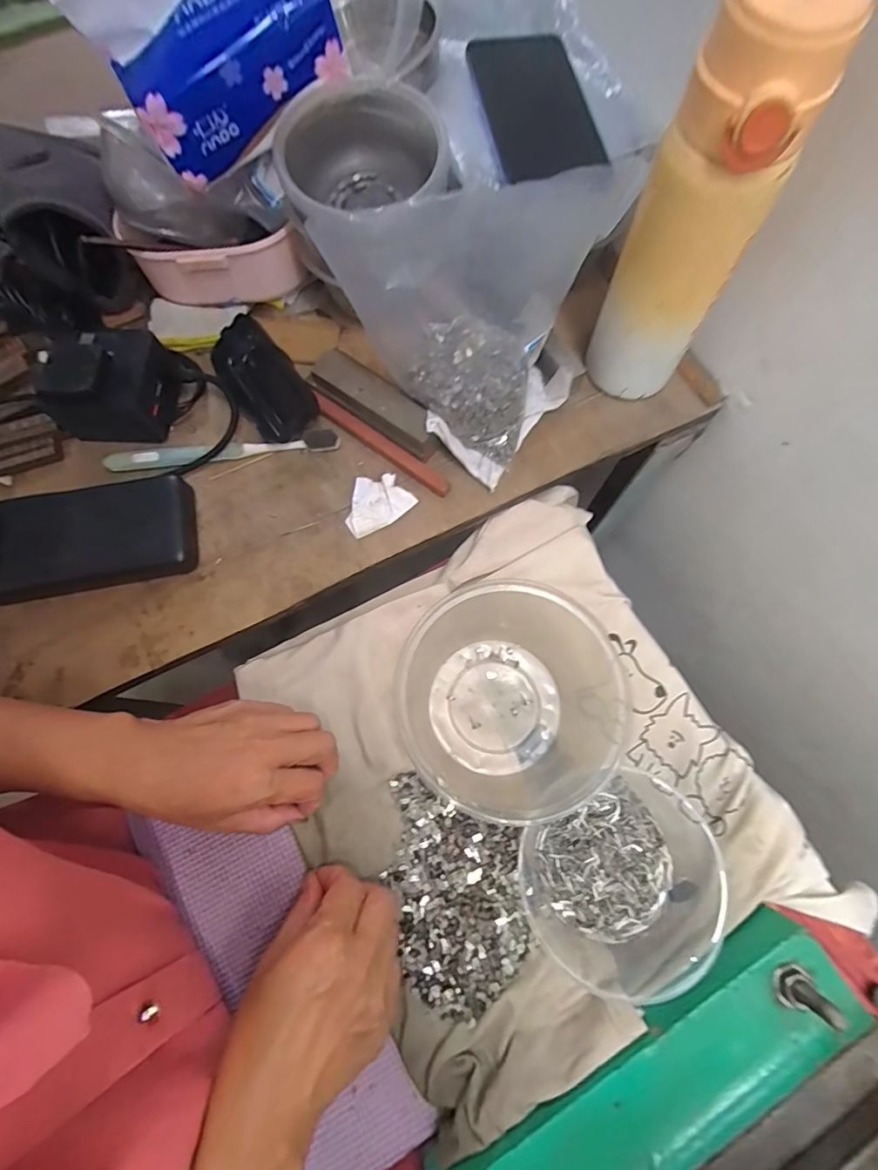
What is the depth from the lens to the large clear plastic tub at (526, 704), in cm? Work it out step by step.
Opposite edges: (512, 582), (512, 825)
Real size parallel to the image plane: about 16.8 cm
Size in pixels = 825 - 582 = 243 px
Focal length: about 500 px
Distance from the camera = focal length * real size / size in pixels = 500 * 16.8 / 243 = 34.6 cm
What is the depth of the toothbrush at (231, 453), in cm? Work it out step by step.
Opposite edges: (104, 466), (338, 438)
Real size parallel to the image plane: about 18.7 cm
Size in pixels = sqrt((338 - 104)^2 + (466 - 438)^2) = 236 px
Distance from the camera = focal length * real size / size in pixels = 500 * 18.7 / 236 = 39.6 cm
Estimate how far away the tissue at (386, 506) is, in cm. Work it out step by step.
Opposite edges: (354, 538), (412, 494)
Real size parallel to the image plane: about 5.6 cm
Size in pixels = sqrt((412 - 354)^2 + (538 - 494)^2) = 73 px
Distance from the camera = focal length * real size / size in pixels = 500 * 5.6 / 73 = 38.4 cm
